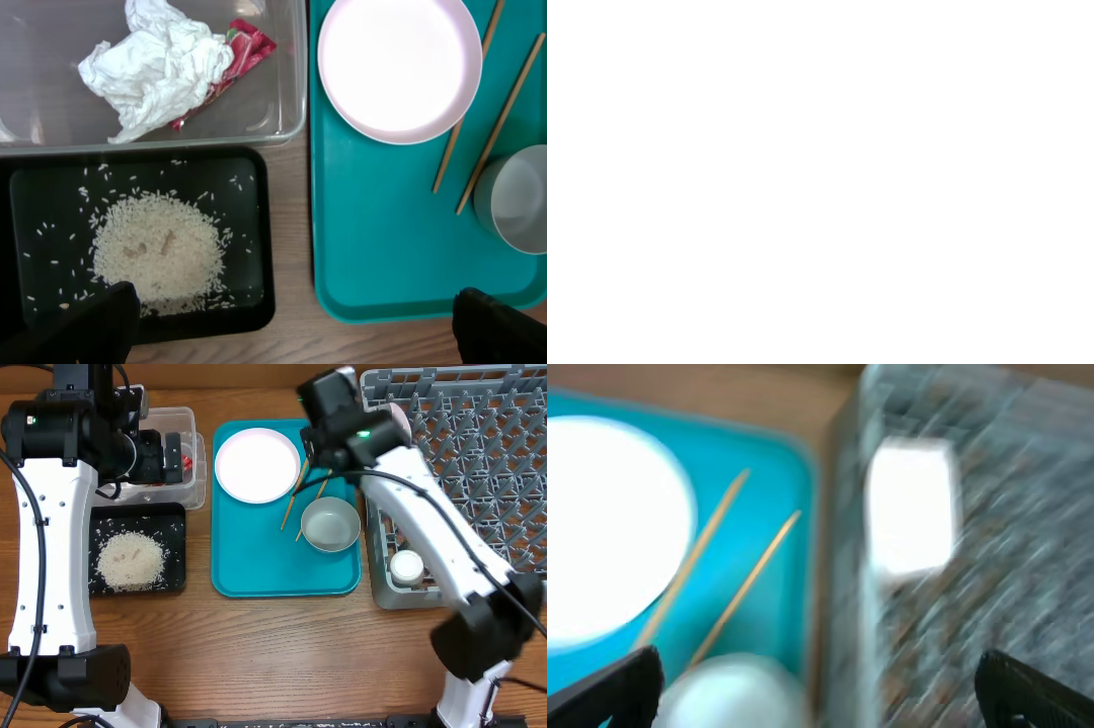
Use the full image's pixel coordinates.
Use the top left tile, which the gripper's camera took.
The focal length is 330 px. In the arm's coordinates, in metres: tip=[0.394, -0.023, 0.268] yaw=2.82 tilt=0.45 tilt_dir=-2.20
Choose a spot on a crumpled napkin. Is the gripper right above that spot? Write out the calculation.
Crumpled napkin: pixel (154, 61)
Spot straight below the gripper: (261, 207)
Error right in the image: about -0.100 m
Error up in the image: about 0.139 m
Image right, in the arm's axes = (cos(yaw), sin(yaw)) = (cos(2.82), sin(2.82)) = (-0.949, 0.316)
Image up, in the arm's axes = (-sin(yaw), cos(yaw)) = (-0.316, -0.949)
Move = error right * image right + error up * image up = -0.100 * (-0.949, 0.316) + 0.139 * (-0.316, -0.949) = (0.051, -0.164) m
Target = tip + move = (0.394, -0.023) + (0.051, -0.164) = (0.445, -0.187) m
Length of the move = sqrt(0.051^2 + (-0.164)^2) = 0.172 m
Lined up (within 0.02 m)? 0.172 >= 0.02, so no
